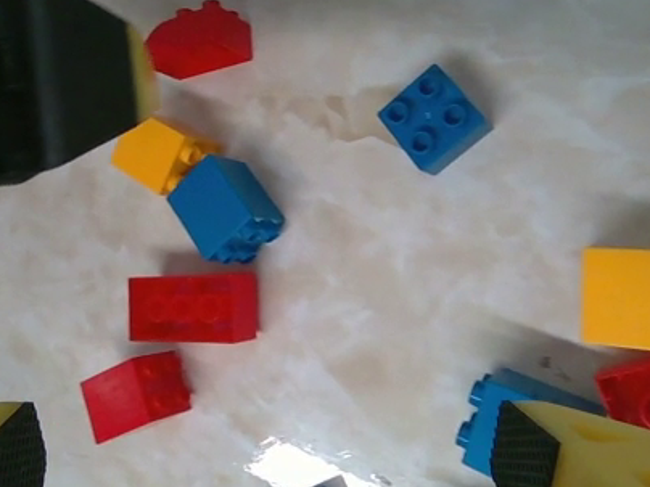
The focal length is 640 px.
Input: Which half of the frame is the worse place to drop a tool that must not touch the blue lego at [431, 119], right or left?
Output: right
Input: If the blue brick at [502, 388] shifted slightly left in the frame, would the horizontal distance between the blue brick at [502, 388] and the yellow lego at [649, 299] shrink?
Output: no
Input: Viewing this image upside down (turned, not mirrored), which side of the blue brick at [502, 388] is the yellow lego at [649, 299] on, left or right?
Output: left
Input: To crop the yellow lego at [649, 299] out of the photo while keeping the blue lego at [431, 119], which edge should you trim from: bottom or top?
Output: bottom
